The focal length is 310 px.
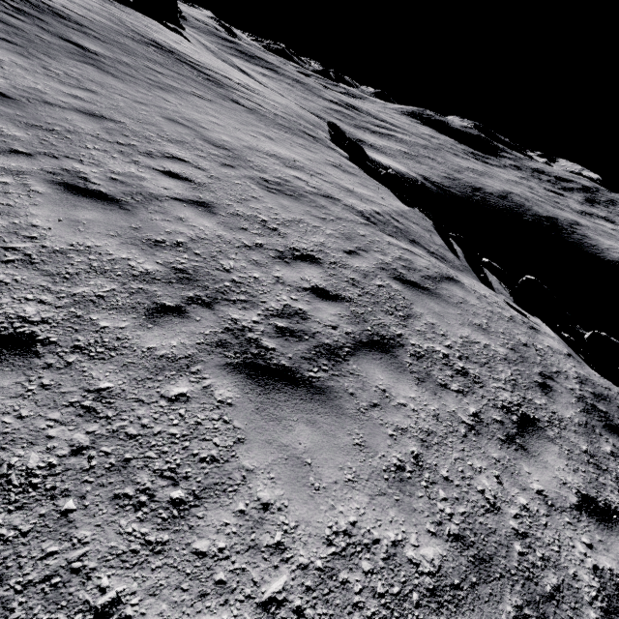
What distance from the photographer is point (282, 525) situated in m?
2.25

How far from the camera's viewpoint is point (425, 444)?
329cm

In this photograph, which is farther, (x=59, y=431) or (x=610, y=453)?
(x=610, y=453)

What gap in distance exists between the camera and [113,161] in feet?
19.0

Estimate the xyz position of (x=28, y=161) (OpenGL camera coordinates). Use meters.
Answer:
(-4.33, 2.29, -4.77)

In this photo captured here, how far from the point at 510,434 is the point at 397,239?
603 cm

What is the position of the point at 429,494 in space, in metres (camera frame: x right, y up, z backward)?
(1.11, -1.71, -2.86)

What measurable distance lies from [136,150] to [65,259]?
429cm

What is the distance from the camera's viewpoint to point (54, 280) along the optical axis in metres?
3.21

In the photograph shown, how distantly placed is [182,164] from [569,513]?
27.9 ft

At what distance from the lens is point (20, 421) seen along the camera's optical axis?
7.13 feet

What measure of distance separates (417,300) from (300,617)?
494cm

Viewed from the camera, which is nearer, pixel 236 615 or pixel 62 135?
pixel 236 615

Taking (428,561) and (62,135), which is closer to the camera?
(428,561)

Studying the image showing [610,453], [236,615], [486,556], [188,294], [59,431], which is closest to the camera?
[236,615]

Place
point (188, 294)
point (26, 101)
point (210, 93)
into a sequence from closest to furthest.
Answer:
point (188, 294) < point (26, 101) < point (210, 93)

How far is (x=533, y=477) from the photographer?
3475 millimetres

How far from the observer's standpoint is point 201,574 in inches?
75.0

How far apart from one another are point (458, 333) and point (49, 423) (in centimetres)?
556

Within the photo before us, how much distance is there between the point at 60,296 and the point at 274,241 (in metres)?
3.32

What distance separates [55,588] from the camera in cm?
166

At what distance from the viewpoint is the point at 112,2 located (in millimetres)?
27156

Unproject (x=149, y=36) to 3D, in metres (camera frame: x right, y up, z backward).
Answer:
(-10.36, 17.68, -20.03)
